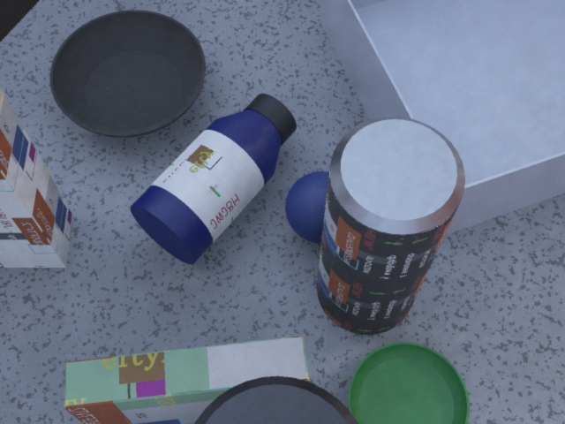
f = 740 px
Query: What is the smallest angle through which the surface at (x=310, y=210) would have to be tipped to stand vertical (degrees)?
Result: 52°
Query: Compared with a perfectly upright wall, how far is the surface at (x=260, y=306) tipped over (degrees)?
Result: 90°
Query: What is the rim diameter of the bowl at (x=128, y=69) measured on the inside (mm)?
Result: 90 mm
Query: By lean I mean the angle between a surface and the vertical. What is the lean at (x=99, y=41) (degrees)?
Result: 41°
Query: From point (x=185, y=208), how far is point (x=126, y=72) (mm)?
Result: 132 mm
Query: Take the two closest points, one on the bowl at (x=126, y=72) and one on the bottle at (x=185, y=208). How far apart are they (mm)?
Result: 20 mm
